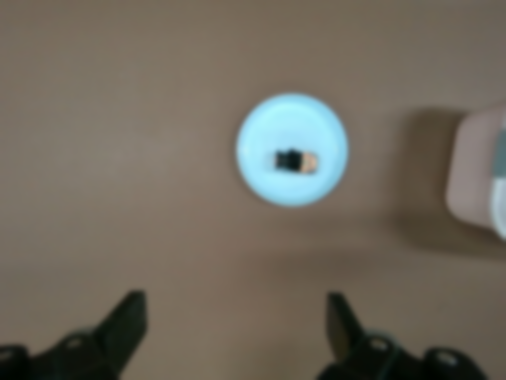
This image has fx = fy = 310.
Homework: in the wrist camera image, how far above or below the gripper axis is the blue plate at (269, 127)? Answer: Up by 14.4 cm.
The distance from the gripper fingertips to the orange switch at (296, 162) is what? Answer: Around 36.5 cm.
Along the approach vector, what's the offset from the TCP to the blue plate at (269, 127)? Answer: Around 37.7 cm.
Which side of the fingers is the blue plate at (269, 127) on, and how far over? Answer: Right by 3.3 cm.
